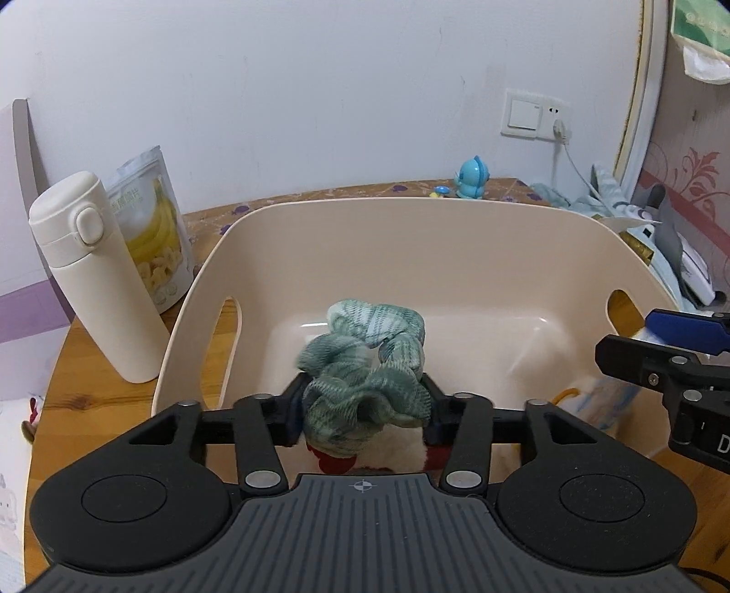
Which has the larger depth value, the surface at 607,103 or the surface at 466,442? The surface at 607,103 sits farther back.
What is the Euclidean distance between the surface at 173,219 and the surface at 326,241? ~19.2 cm
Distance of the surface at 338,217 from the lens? It's about 23.9 cm away.
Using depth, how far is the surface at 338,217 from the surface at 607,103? approx 70.8 cm
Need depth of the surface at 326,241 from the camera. Approximately 25.0 cm.
